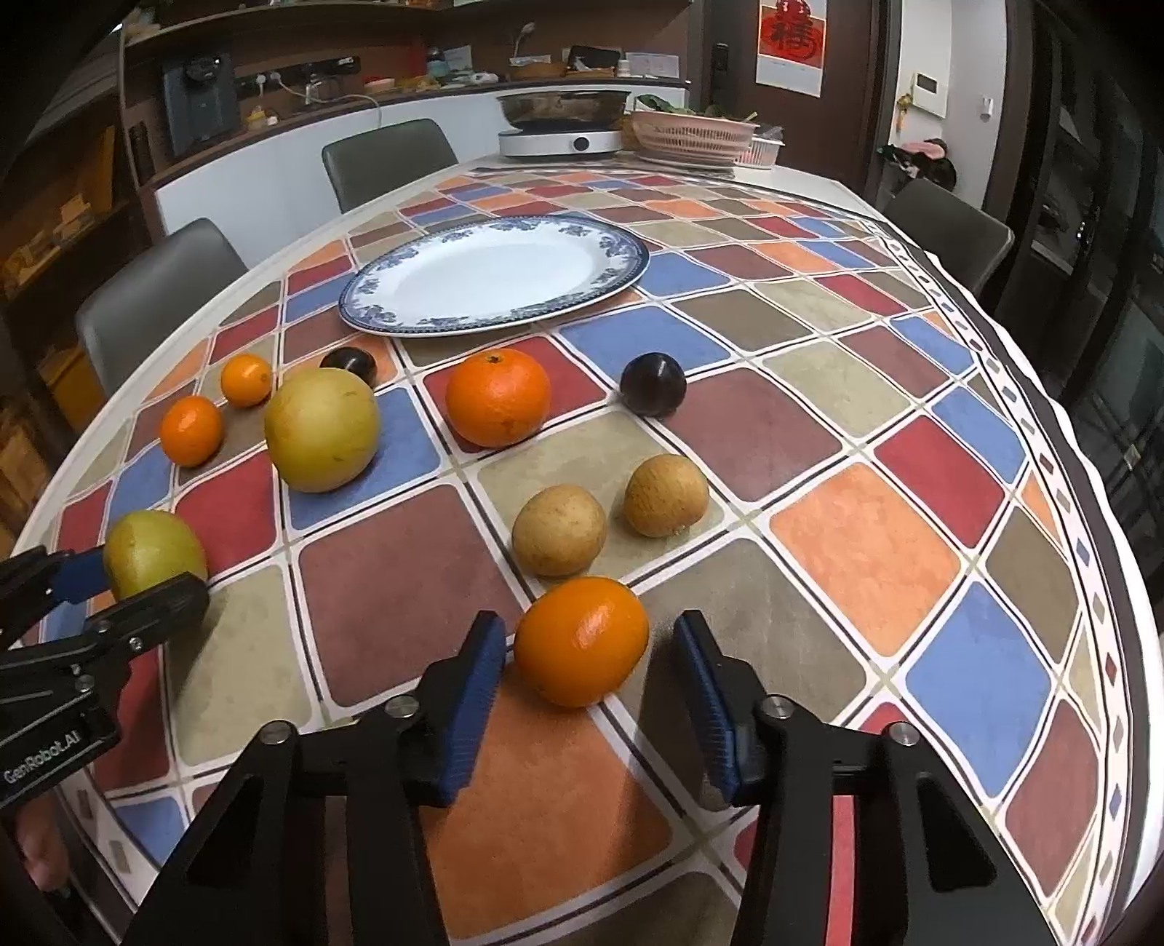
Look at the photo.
Question: width of the small orange? (Unit: centimeters) Say it as you would aloud.
Answer: three centimetres

Question: Need depth of the small orange from the camera. (Unit: centimeters) Say it as you would aloud.
Answer: ten centimetres

